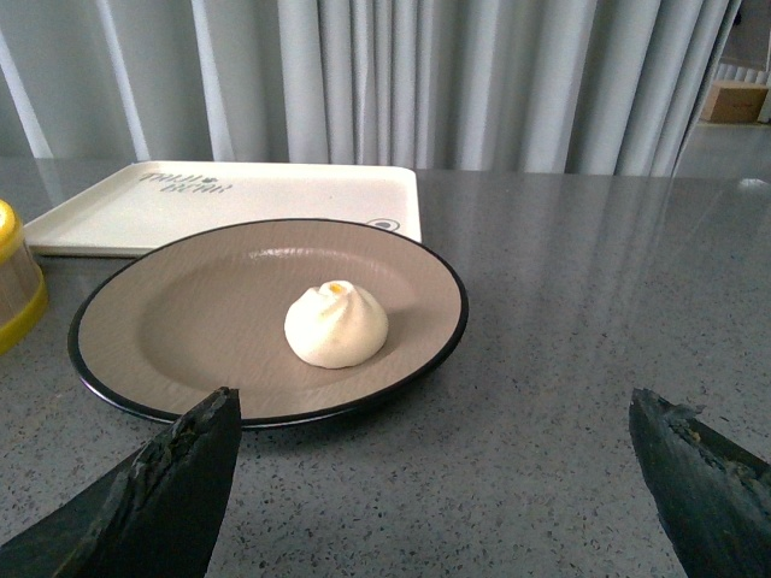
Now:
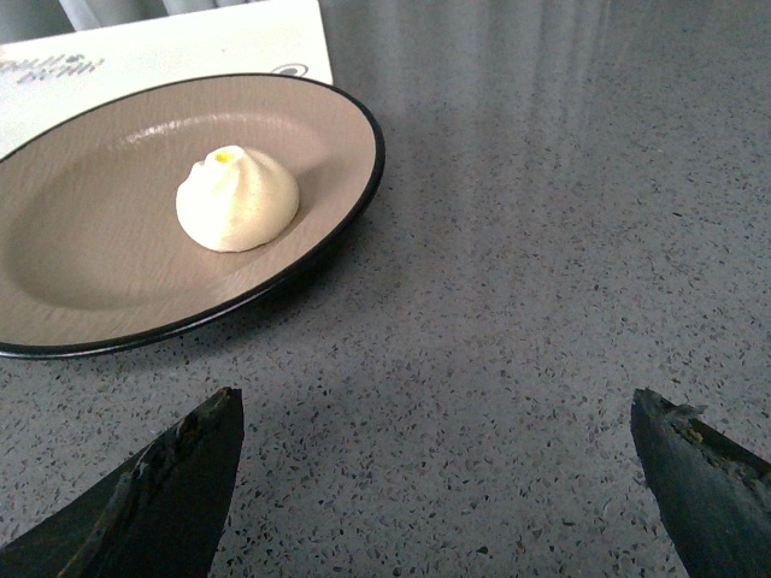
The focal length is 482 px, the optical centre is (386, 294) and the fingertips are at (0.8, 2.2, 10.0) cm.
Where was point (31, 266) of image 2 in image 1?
[154, 342]
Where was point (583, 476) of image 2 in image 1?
out of view
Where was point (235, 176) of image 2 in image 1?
[343, 305]
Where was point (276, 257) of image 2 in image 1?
[366, 380]
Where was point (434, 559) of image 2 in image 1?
out of view
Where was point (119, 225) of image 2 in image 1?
[228, 323]
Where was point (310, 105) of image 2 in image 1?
[406, 258]
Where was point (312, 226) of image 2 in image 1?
[399, 361]
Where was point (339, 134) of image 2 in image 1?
[428, 286]
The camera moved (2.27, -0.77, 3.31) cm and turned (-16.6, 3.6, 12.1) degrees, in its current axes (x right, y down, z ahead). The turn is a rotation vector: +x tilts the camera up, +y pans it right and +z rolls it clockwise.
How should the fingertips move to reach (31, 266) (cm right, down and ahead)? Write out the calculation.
Same point in image 1: (154, 342)
Lens distortion: small
Without the rotation = (154, 342) rotated by (16.6, -3.6, -12.1) degrees = (117, 254)
Shift in x = 117 − 31 = 86 px
Pixels from centre = 117 − 386 = -269 px
Depth = (focal length × move right − pixels from centre × move ahead) ÷ shift = (482 × 2.27 − (-269) × 3.31) ÷ 86 = (1094.14 − (-890.39)) ÷ 86 = 1984.53 ÷ 86 = 23.1 cm
Right of the camera ≈ -17.2 cm
Down from the camera ≈ -1.4 cm
Offset = (right, down, depth) − fingertips = (-17.2, -1.4, 23.1) − (0.8, 2.2, 10.0) = (-18.0, -3.6, 13.1) cm
Would closing now pinch that exact spot? no
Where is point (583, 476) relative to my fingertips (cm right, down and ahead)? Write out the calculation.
Same point in image 1: out of view, so can't triangulate
Depth by eye ≈ 16.6 cm
Right of the camera = (x − centre x) × depth ÷ focal length = (583 − 386) × 16.6 ÷ 482 = 6.8 cm
Down from the camera = (y − centre y) × depth ÷ focal length = (476 − 294) × 16.6 ÷ 482 = 6.3 cm
Offset = (right, down, depth) − fingertips = (6.8, 6.3, 16.6) − (0.8, 2.2, 10.0) = (6.0, 4.1, 6.6) cm
Would closing now pinch that exact spot? no
